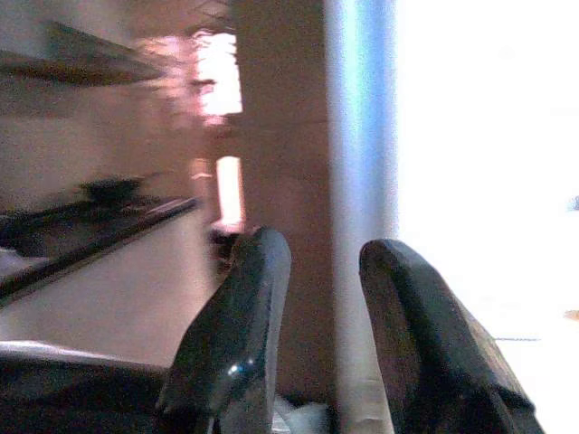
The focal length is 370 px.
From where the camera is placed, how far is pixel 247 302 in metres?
0.068

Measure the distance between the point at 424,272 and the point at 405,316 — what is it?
1.2 centimetres

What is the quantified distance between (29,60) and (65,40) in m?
0.138

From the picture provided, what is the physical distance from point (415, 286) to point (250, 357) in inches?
1.37

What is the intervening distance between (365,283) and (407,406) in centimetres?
4.0

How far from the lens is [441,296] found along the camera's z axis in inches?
2.73

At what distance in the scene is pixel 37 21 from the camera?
950mm

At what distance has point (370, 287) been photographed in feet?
0.312

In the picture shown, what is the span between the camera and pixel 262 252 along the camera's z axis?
8.2cm

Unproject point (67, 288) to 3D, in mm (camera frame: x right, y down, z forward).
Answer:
(-519, 164, 846)

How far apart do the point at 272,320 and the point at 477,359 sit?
0.035 m

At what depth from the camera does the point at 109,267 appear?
3.003 ft

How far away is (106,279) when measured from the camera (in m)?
0.904

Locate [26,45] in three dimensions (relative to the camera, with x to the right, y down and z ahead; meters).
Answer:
(-0.665, -0.434, 0.918)

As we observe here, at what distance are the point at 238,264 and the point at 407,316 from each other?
1.41 inches

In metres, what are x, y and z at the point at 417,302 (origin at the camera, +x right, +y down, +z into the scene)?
(0.024, 0.016, 0.069)

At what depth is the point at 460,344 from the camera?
0.200ft

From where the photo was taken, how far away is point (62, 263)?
2.841 feet
